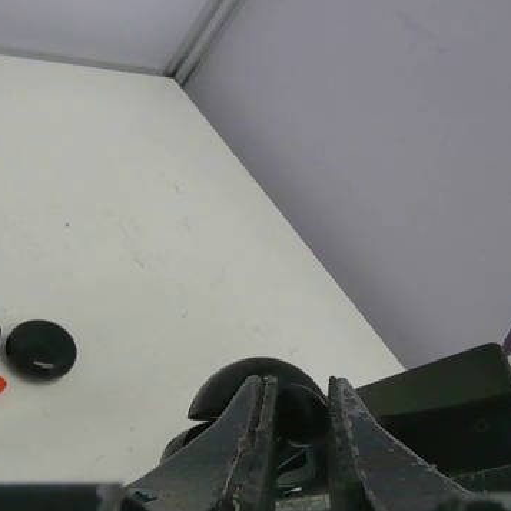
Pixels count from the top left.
Please report the distance between the lens and the black puck. In cm, please. Use a full sentence. Answer: The distance from the camera to the black puck is 40.6 centimeters.
how wide would u say the black puck is
In cm, please. Use a full sentence. Answer: From the image, the width of the black puck is estimated at 4.8 centimeters.
